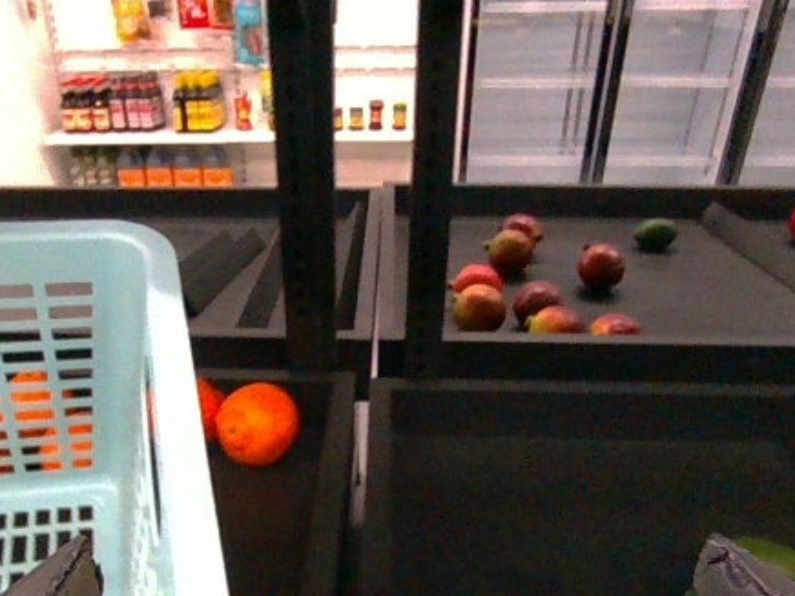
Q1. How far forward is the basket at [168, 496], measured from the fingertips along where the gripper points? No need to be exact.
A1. 14 cm forward.

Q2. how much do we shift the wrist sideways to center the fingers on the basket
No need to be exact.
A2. Roughly 7 cm to the left for the basket.

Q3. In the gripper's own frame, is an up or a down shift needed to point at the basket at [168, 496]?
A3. It's down in the gripper's frame.

